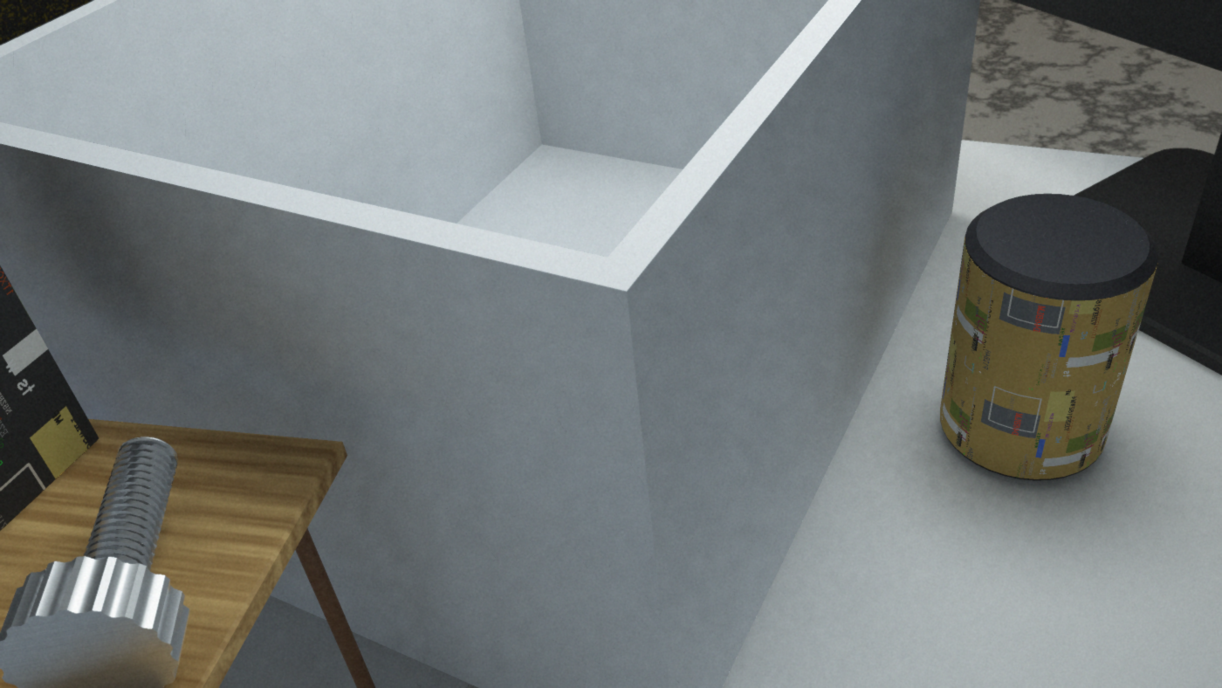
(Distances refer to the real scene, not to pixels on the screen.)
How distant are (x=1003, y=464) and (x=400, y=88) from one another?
1.253 ft

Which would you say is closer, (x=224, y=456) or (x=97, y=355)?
(x=224, y=456)

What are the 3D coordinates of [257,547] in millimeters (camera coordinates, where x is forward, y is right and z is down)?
(282, -96, 55)

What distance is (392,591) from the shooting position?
39.7cm

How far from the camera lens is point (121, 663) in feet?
0.777

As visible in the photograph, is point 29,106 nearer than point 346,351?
No

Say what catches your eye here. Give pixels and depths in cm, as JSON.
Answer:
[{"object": "bolt", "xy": [106, 598], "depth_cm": 22.8}]

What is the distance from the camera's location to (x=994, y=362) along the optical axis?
43.6cm

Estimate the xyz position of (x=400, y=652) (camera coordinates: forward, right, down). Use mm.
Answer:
(430, -87, 128)

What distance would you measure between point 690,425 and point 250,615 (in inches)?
5.08

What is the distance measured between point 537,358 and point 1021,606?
10.22 inches

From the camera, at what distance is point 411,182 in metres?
0.627

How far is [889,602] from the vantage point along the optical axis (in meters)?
0.427

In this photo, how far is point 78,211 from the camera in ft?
1.096

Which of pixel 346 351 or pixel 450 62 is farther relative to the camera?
pixel 450 62

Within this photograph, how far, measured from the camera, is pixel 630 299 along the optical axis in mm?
241

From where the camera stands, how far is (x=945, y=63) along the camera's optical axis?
51.1 cm

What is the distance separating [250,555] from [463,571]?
0.309 feet
